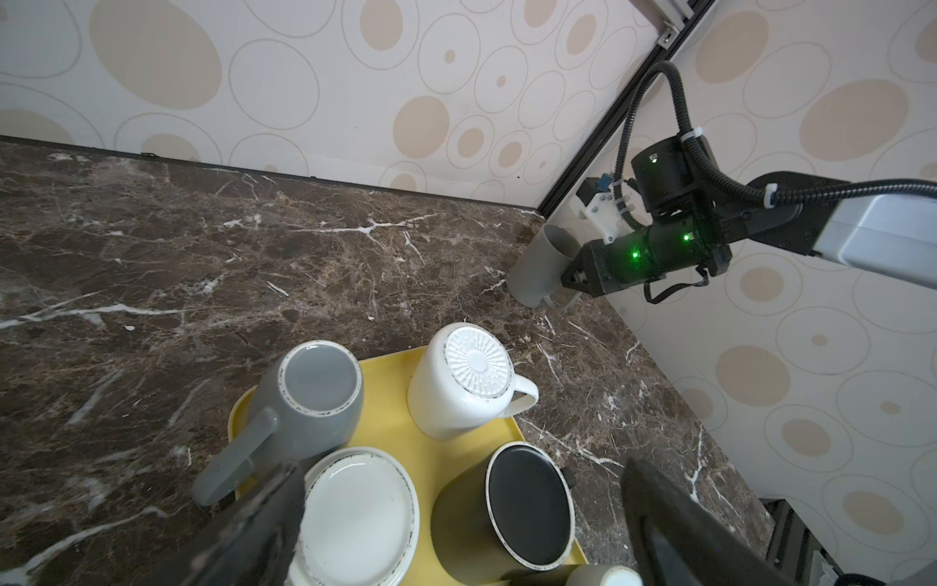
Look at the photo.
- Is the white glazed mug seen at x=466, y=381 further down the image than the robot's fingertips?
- No.
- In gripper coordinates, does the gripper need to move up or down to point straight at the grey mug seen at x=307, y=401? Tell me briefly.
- It's down in the gripper's frame.
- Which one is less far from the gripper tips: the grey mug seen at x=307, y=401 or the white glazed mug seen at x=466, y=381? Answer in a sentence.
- Between the grey mug seen at x=307, y=401 and the white glazed mug seen at x=466, y=381, the closer to the fingers is the grey mug.
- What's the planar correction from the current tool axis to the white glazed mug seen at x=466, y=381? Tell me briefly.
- You'd move 5 mm to the right and 106 mm down.
